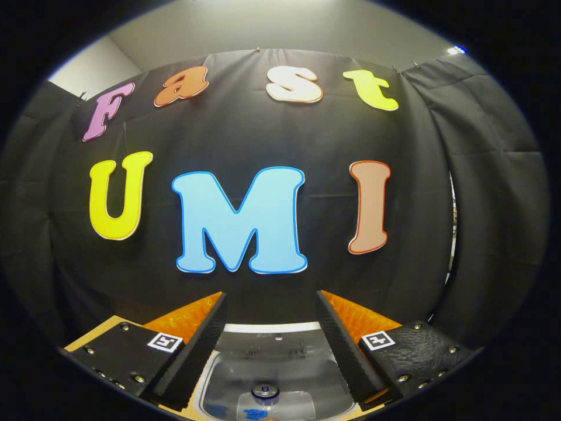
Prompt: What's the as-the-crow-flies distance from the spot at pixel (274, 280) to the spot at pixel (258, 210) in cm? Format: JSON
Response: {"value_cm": 21.4}

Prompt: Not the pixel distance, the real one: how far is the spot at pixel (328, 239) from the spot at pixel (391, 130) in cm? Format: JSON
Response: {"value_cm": 47.8}

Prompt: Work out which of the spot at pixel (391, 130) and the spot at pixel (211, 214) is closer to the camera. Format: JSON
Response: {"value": "spot at pixel (211, 214)"}

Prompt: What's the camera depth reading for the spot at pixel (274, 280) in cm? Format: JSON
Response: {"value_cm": 46.0}

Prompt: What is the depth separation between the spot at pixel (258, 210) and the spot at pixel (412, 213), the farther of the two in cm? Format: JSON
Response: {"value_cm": 7.8}

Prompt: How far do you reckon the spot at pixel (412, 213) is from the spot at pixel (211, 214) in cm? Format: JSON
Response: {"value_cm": 62.0}

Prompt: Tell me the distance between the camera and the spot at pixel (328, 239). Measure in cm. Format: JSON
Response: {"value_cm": 47.7}

